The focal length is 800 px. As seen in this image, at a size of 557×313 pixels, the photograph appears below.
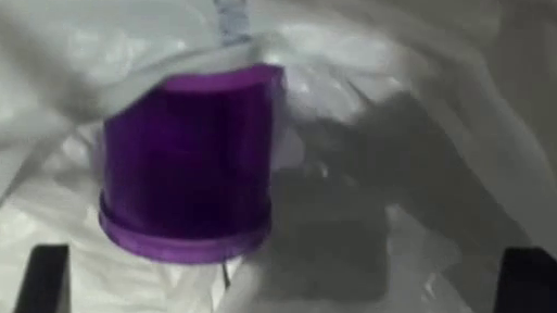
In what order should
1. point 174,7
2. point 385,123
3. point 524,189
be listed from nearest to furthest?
1. point 174,7
2. point 524,189
3. point 385,123

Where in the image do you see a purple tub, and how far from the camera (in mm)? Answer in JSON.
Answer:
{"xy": [187, 171], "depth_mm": 192}

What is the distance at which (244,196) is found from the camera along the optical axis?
20.1cm

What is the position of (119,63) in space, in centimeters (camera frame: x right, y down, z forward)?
(-2.9, -1.7, 14.6)

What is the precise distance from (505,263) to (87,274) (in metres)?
0.12

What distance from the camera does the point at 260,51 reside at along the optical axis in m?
0.15

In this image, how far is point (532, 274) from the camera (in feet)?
0.51

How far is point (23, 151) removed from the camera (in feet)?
0.53

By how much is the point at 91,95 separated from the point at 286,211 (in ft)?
0.30

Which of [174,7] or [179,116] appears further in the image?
[179,116]

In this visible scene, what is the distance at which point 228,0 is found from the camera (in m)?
0.14

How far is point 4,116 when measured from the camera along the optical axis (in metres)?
0.15

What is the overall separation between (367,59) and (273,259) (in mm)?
94

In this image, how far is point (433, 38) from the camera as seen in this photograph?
0.15 metres

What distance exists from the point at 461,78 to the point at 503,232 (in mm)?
86

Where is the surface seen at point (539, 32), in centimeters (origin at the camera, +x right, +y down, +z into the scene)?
(4.6, -2.3, 15.6)

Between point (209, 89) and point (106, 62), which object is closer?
point (106, 62)

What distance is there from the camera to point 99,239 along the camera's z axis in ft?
0.76
